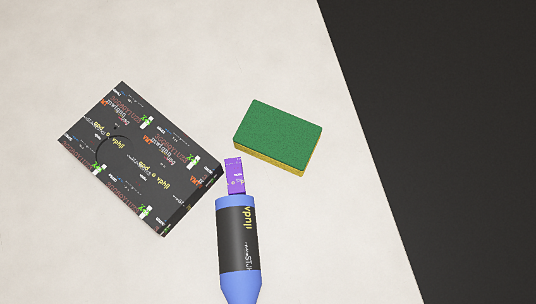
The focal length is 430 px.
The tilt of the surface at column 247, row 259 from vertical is 63°.
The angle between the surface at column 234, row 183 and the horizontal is 0°.
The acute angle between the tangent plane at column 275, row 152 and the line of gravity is 90°.
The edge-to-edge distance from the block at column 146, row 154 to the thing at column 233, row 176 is 4mm.
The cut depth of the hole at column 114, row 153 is 5mm.
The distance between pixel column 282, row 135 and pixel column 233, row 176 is 91mm.
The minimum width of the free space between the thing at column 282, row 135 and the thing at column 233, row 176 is 17mm.
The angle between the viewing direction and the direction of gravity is 20°.
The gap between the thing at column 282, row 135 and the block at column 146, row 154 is 39mm.
